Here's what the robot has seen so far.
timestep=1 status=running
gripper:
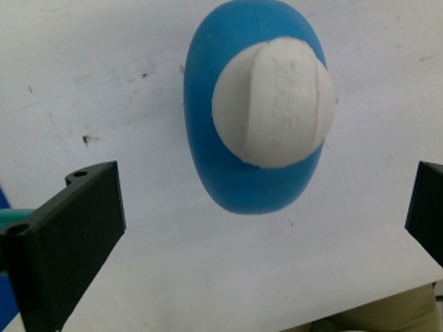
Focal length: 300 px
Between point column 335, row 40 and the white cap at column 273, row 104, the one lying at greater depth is point column 335, row 40.
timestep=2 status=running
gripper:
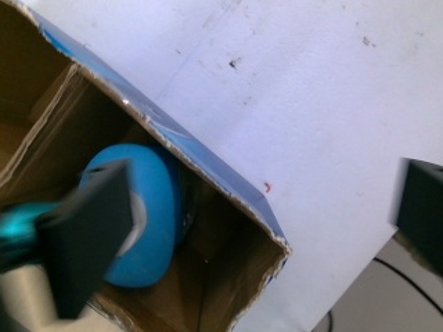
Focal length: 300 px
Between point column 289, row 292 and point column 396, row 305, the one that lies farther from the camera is point column 396, row 305.
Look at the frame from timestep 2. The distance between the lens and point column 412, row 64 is 31.1cm.
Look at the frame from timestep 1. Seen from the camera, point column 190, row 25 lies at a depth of 24.5cm.
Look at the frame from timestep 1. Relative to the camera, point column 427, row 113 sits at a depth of 26.7cm.
